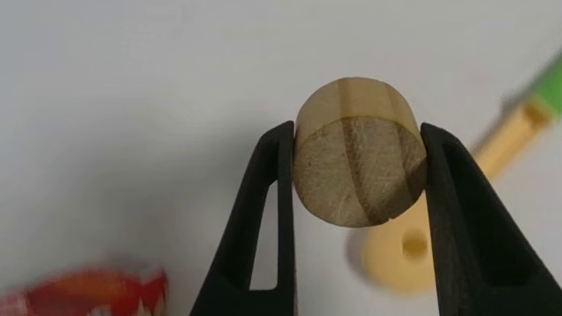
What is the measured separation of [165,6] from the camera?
240mm

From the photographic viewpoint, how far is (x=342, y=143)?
0.111m

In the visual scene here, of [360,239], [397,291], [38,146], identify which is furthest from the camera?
[38,146]

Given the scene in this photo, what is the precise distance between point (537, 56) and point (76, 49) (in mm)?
216

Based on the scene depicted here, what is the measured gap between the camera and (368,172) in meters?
0.113

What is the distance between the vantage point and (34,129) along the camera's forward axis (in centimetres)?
25.8

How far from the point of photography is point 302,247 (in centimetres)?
22.3

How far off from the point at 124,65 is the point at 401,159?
0.175 meters

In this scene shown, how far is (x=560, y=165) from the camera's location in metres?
0.197

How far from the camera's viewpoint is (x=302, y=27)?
22.4 centimetres

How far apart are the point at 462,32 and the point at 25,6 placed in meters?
0.217

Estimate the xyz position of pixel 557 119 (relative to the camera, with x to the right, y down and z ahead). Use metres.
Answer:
(0.111, -0.015, 0.190)

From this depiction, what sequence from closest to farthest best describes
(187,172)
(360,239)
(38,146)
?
(360,239)
(187,172)
(38,146)

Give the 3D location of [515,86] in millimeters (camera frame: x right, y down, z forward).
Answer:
(99, -30, 202)

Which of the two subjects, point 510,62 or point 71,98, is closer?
point 510,62

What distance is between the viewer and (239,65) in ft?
0.758

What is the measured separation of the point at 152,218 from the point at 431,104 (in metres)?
0.140

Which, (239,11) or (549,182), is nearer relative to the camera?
(549,182)

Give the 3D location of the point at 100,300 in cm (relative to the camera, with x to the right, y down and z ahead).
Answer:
(-6.9, 5.5, 19.6)

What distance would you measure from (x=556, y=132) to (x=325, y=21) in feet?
0.360

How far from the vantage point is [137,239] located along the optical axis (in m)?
0.243

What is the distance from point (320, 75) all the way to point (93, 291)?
0.131 meters

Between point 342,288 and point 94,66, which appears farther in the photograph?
point 94,66
